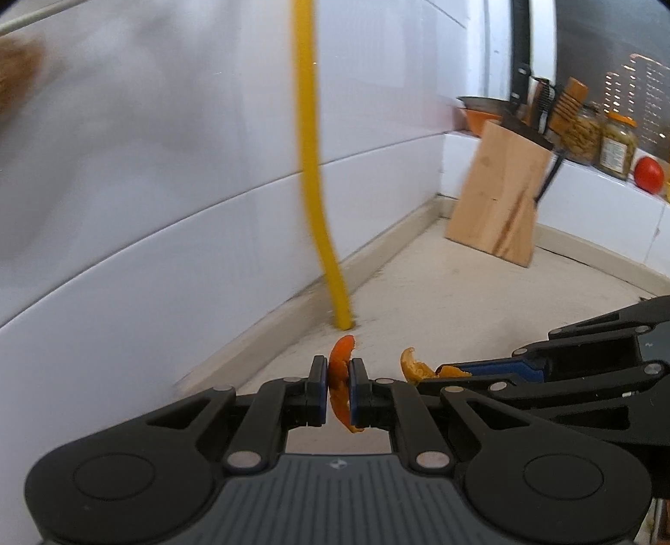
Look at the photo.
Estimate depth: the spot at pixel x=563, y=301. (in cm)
37.1 cm
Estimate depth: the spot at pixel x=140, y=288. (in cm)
17.7 cm
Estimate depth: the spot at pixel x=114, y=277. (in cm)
16.0 cm
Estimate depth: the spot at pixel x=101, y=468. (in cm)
4.4 cm
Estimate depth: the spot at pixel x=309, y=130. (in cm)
24.8 cm
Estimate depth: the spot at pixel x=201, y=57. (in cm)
15.9 cm
